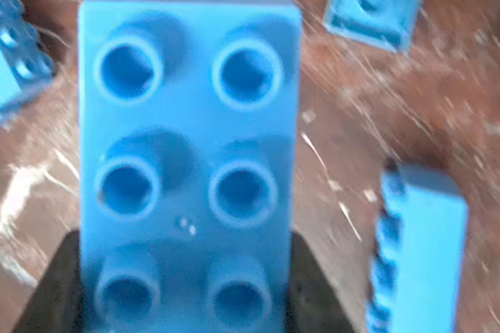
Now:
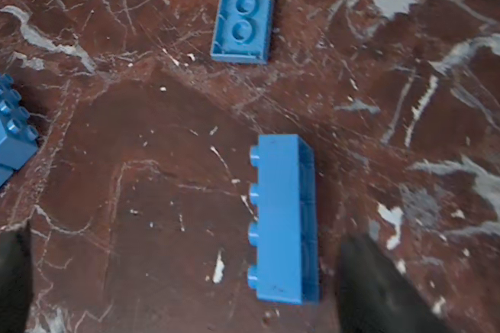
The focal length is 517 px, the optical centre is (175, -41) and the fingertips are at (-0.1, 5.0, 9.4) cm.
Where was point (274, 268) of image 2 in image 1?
out of view
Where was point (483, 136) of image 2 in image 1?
out of view
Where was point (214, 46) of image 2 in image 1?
[330, 11]
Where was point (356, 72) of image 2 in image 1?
out of view
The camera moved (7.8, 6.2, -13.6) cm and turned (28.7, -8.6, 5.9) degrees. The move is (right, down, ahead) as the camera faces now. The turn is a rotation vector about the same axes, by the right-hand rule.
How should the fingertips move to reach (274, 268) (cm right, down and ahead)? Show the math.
Same point in image 1: out of view, so can't triangulate
Estimated depth ≈ 21.9 cm
Right of the camera ≈ 4.2 cm
Down from the camera ≈ 12.2 cm
From the fingertips = (right, down, depth) - fingertips = (4.2, 12.2, 21.9) - (-0.1, 5.0, 9.4) = (4.3, 7.2, 12.5) cm
If I closed now, would that point be between the fingertips? no
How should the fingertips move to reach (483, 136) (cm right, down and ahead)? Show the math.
Same point in image 1: out of view, so can't triangulate
Estimated depth ≈ 23.5 cm
Right of the camera ≈ 14.1 cm
Down from the camera ≈ 7.5 cm
From the fingertips = (right, down, depth) - fingertips = (14.1, 7.5, 23.5) - (-0.1, 5.0, 9.4) = (14.2, 2.5, 14.1) cm
If I closed now, would that point be between the fingertips? no
